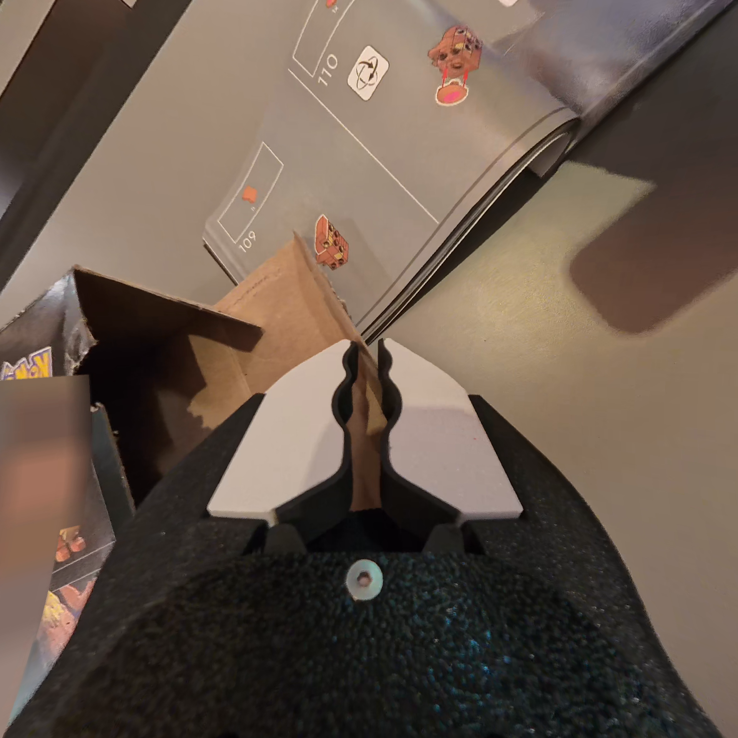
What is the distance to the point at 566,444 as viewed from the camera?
0.143m

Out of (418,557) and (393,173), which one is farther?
(393,173)

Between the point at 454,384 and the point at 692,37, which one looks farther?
the point at 692,37

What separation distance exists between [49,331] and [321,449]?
0.134 m

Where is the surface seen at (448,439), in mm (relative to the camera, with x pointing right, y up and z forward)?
(20, -18, 79)

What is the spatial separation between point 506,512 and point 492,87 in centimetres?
15.2

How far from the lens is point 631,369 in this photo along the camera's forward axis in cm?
13.7

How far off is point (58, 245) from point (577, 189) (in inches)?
13.87

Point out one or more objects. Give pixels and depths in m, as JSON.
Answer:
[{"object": "torn cardboard box", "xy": [160, 339], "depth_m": 0.195}]

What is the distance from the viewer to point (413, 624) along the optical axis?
1.74 inches

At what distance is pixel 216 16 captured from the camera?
8.07 inches

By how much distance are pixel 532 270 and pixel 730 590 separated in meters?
0.154

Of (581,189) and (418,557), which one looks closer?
(418,557)

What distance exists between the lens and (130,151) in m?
0.222

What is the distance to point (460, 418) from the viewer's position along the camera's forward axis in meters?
0.086

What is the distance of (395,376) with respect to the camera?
0.102 metres

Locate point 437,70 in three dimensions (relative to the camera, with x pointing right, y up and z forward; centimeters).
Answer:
(2.8, 12.1, 12.5)

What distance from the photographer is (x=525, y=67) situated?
0.146 meters
